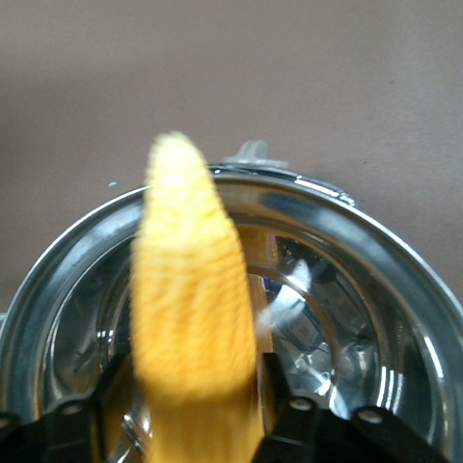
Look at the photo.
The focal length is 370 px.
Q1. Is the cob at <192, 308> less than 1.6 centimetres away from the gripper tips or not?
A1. No

